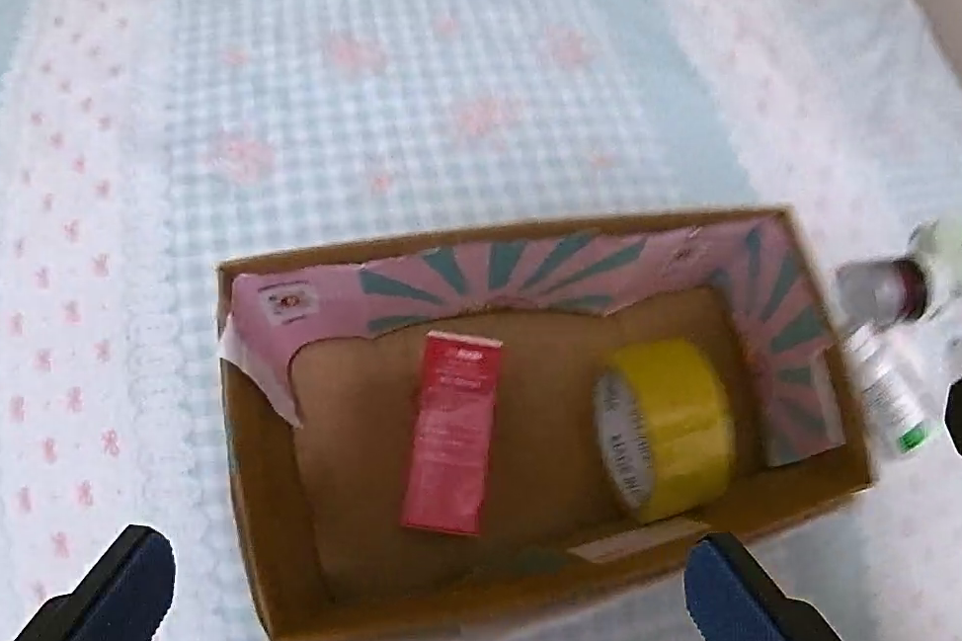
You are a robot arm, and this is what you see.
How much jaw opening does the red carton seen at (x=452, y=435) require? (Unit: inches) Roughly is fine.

About 2 in across.

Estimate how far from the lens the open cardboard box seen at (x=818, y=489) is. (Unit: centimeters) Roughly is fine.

Around 29 cm.

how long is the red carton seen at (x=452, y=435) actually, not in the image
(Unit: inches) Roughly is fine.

Roughly 4 in.

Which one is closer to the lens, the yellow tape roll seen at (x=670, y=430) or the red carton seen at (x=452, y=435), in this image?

It looks like the yellow tape roll is nearer.

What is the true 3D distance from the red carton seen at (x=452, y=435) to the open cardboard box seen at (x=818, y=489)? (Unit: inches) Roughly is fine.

I'd say 8 in.

